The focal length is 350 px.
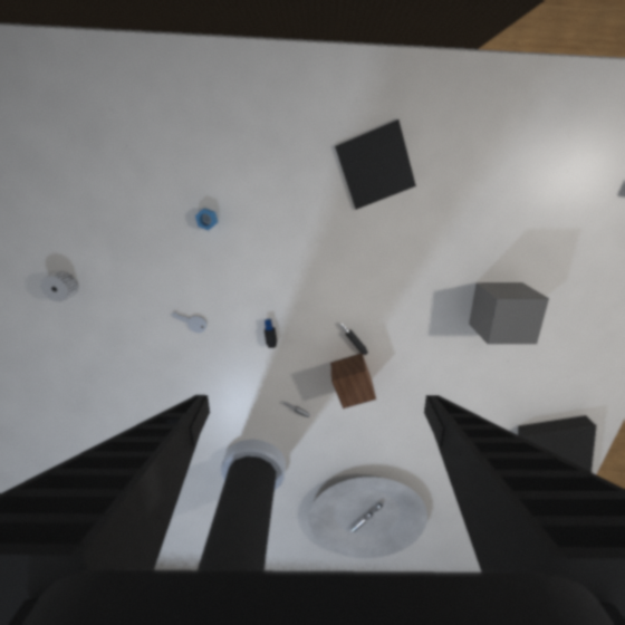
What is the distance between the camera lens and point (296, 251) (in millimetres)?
383

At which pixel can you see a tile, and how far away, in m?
(376, 164), 0.344 m

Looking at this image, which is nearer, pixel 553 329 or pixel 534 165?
pixel 534 165

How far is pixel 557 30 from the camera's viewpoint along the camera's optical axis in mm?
1034

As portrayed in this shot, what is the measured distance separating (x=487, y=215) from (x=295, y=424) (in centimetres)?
34.4

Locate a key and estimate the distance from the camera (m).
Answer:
(193, 321), 0.416 m

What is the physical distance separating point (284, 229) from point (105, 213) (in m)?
0.190

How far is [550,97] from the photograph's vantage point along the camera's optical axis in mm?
321

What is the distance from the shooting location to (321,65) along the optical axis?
315mm

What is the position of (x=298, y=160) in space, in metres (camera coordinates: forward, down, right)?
(0.347, -0.151, -0.014)

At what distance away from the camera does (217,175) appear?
354 mm

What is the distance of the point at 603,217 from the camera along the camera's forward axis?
36.1 centimetres

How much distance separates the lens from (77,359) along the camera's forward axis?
444mm

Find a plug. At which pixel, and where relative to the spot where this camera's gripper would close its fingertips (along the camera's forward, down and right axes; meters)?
(355, 340), offset (0.299, 0.004, 0.049)

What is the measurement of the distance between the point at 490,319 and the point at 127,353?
0.423m

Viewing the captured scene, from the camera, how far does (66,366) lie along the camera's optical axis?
17.65 inches

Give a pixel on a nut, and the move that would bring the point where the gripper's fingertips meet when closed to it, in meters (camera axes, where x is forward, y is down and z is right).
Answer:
[201, 221], offset (0.252, -0.125, -0.118)

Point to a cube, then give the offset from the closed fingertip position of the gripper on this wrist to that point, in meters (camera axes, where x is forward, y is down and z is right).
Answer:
[352,381], offset (0.283, 0.048, 0.044)

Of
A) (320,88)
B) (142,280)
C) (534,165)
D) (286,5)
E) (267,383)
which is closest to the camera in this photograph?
(320,88)

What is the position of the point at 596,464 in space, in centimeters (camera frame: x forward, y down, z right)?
(49.3, 21.4, 40.0)

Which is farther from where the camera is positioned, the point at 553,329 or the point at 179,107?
the point at 553,329

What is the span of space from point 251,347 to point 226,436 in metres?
0.149
